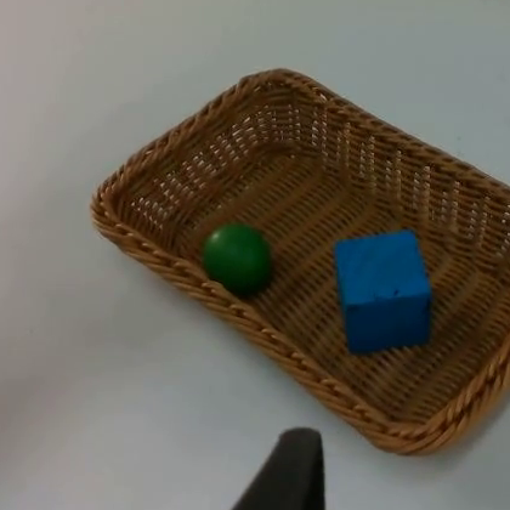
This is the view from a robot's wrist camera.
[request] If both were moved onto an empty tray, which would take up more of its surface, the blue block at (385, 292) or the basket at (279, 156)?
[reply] The basket.
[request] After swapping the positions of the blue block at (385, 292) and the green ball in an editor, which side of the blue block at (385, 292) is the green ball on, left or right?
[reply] Right.
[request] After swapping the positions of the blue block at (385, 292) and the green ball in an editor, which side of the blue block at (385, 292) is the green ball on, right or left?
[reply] Right.
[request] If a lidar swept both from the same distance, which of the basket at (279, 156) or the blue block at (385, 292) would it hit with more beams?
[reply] The basket.
